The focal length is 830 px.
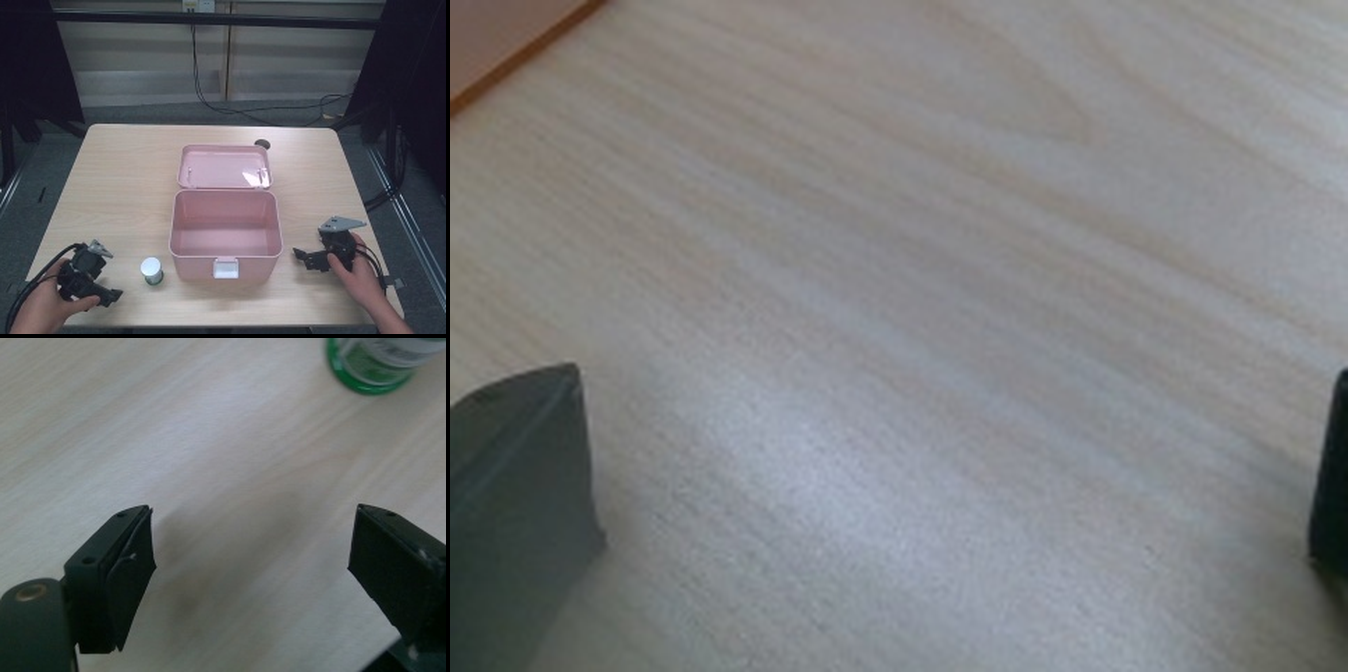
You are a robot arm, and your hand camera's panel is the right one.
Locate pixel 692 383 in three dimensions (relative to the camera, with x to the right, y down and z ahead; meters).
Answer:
(-0.036, 0.008, 0.145)

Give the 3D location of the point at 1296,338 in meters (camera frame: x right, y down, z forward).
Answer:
(0.068, 0.000, 0.143)

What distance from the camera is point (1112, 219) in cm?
15.8

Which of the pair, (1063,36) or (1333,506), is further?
(1063,36)

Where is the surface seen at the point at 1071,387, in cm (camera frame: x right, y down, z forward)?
(2.9, 0.9, 14.1)

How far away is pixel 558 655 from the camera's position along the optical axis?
12.0cm

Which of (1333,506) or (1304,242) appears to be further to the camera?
(1304,242)

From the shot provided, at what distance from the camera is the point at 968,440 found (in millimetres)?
137

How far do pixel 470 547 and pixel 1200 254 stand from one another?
128 mm

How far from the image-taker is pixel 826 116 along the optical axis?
17.6 cm

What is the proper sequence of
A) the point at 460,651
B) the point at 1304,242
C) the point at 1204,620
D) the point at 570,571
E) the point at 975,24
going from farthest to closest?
the point at 975,24 → the point at 1304,242 → the point at 1204,620 → the point at 570,571 → the point at 460,651

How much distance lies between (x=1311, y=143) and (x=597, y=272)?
141 mm

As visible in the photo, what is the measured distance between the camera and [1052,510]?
130mm

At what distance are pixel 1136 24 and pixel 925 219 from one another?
2.76 inches

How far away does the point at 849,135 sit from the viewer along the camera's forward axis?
172mm

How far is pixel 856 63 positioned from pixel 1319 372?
11.2cm

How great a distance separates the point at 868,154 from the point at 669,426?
6.8cm

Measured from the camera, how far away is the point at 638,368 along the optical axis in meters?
0.147

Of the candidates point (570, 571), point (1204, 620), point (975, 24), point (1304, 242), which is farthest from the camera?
point (975, 24)

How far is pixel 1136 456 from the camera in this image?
134mm

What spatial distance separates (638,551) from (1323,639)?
0.103 m

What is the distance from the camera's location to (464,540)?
0.068 metres

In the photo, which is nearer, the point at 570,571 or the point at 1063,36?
the point at 570,571
